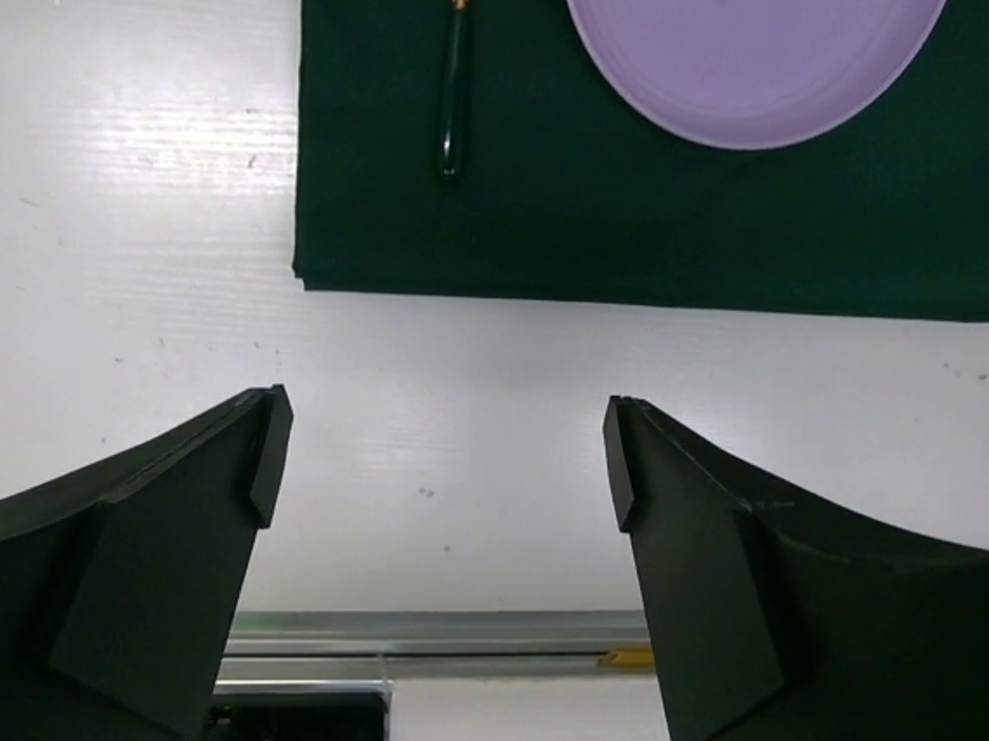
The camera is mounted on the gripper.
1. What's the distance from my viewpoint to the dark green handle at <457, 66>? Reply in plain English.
The dark green handle at <457, 66> sits about 34.2cm away.
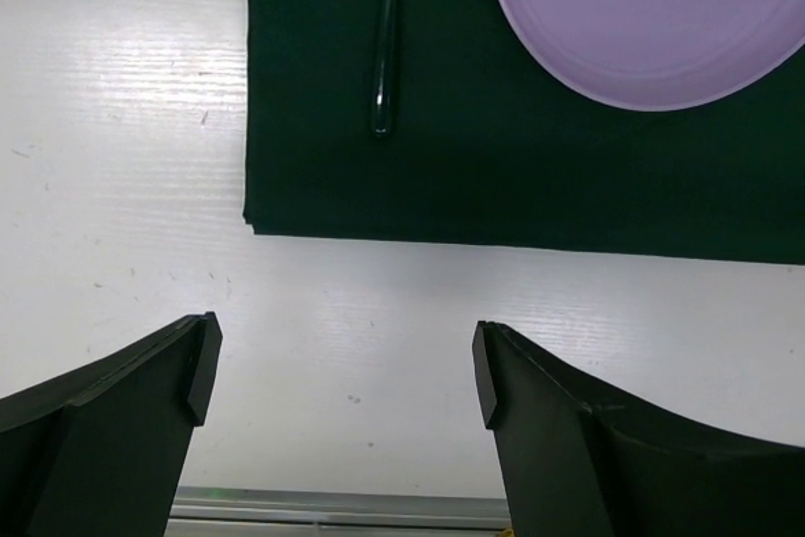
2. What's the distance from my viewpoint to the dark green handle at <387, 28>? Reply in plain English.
The dark green handle at <387, 28> sits about 29.7cm away.
